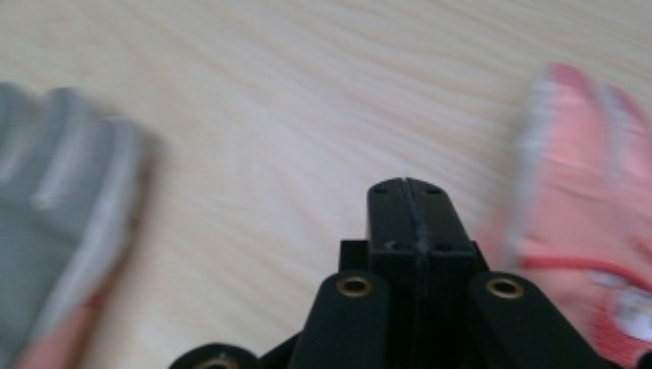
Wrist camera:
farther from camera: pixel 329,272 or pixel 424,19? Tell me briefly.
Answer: Pixel 424,19, by depth.
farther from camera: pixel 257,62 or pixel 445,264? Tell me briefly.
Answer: Pixel 257,62, by depth.
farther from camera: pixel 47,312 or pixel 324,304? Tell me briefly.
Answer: Pixel 47,312, by depth.
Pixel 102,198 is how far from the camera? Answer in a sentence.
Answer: It's roughly 200 mm from the lens.
